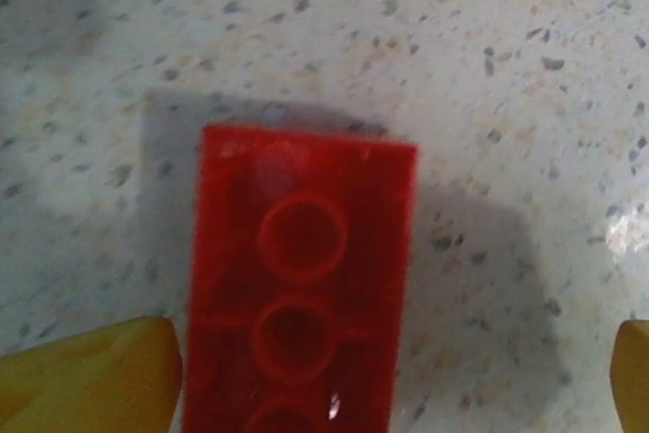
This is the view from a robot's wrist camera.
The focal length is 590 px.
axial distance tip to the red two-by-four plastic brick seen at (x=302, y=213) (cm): 0.6
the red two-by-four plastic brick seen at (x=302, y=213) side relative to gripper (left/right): left
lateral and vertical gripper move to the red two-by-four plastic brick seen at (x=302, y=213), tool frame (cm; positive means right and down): (-1.4, -2.2)
